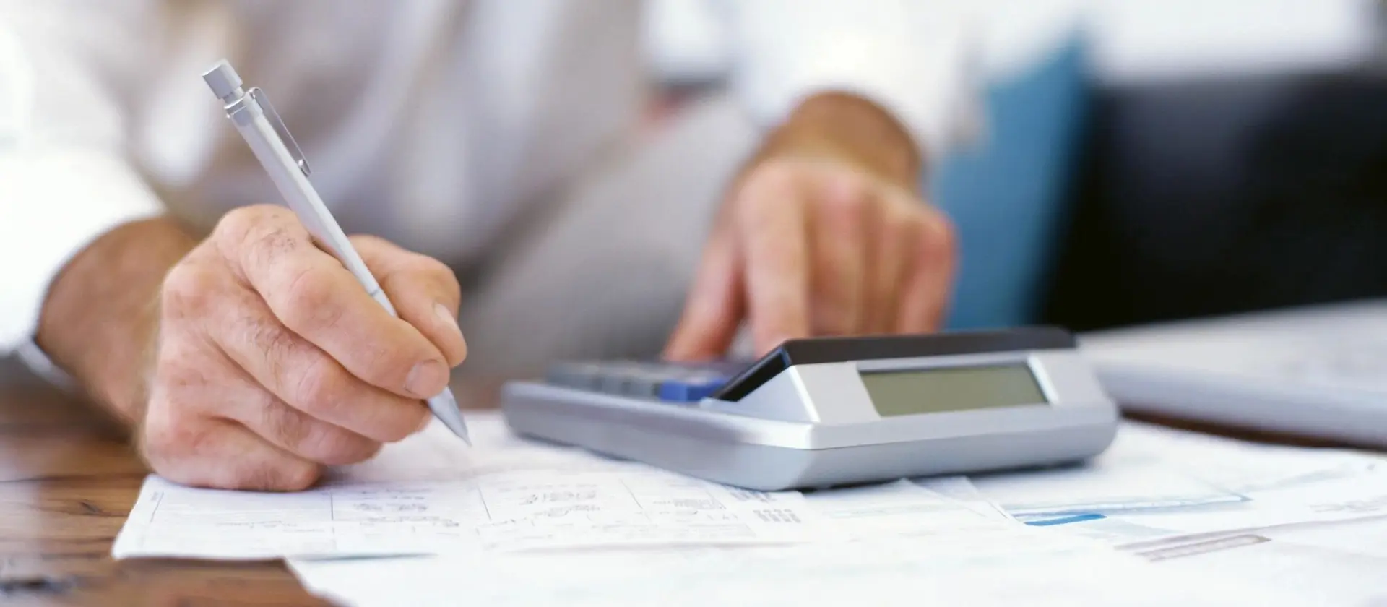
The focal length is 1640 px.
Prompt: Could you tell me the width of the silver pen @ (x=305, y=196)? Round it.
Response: About 1 cm

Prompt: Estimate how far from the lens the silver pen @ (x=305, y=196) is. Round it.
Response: About 52 cm

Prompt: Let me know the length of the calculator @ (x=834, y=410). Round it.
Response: About 21 cm

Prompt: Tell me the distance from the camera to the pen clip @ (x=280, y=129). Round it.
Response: About 51 cm

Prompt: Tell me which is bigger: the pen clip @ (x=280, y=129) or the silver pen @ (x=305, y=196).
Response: The silver pen

